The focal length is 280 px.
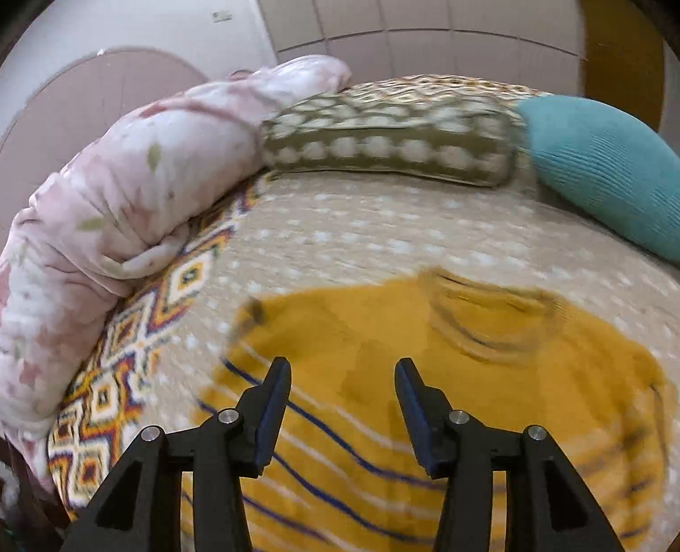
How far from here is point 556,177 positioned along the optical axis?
0.221 metres

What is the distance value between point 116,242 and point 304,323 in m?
0.314

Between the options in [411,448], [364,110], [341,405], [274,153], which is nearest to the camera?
[411,448]

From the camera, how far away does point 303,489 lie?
0.144 meters

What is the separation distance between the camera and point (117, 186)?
0.913ft

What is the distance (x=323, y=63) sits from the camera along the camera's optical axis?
0.747 metres

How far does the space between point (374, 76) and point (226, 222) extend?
61.66 inches

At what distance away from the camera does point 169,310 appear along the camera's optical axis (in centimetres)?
32.4

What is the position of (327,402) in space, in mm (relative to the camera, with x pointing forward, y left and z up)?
(184, 9, -91)

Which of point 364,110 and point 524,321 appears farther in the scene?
point 364,110

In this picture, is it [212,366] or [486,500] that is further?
[212,366]

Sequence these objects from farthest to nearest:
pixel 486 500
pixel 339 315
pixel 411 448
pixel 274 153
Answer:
pixel 274 153
pixel 339 315
pixel 411 448
pixel 486 500

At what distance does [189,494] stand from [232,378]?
0.121 meters

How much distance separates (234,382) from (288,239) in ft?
0.644

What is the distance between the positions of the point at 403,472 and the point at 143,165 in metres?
0.467

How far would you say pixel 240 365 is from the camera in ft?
0.717

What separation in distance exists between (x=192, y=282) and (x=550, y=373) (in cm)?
42.6

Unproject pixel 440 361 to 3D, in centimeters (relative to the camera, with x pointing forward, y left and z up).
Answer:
(19.3, -7.7, -6.5)

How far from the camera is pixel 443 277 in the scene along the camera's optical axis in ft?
0.816

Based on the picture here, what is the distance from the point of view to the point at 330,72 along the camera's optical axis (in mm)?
735

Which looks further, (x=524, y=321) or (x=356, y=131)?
(x=356, y=131)

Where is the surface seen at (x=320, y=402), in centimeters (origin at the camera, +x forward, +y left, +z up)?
(18.4, 1.4, -9.2)

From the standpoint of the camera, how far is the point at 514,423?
145 mm
